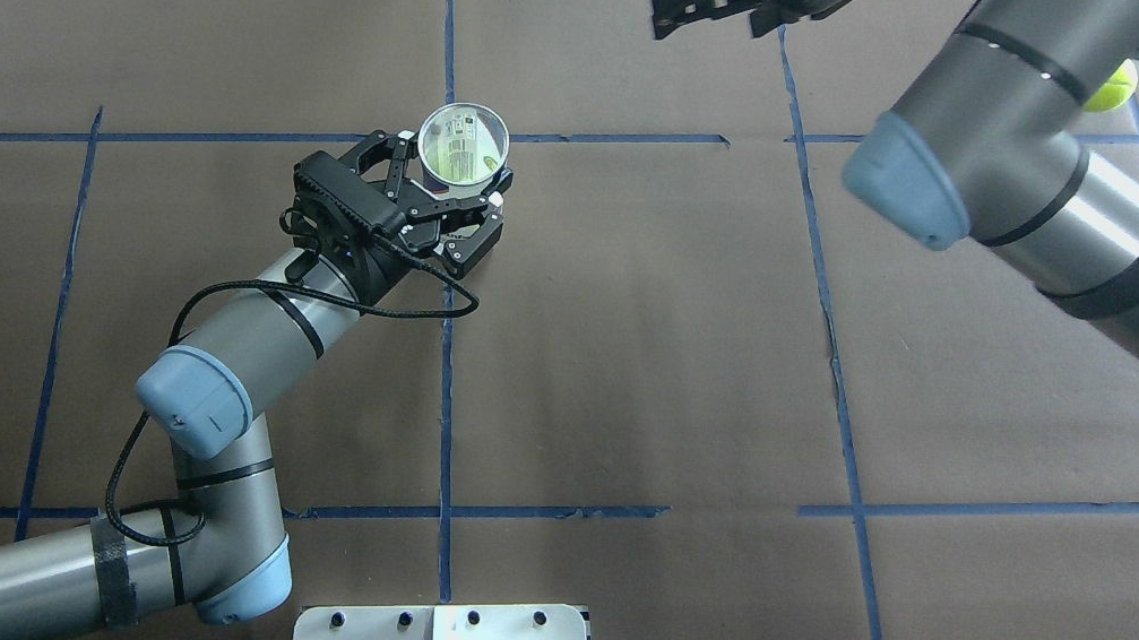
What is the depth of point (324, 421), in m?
0.787
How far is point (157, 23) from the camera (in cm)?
94.3
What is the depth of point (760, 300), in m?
0.832
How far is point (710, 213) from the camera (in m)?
0.865
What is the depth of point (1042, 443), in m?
0.787
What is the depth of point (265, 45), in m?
0.937
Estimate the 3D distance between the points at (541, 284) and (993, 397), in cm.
46.8
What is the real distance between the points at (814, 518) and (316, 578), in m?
0.476
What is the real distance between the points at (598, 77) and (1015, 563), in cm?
63.8
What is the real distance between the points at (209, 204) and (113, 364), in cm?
19.3
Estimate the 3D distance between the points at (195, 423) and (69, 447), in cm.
34.6
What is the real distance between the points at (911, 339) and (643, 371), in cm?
28.3
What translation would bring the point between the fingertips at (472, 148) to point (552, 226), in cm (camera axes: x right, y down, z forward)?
8.8, 6.7, 17.0
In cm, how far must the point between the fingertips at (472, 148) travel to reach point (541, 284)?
20.8
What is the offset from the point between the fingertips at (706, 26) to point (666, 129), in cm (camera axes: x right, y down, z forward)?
2.7, 5.5, 23.8
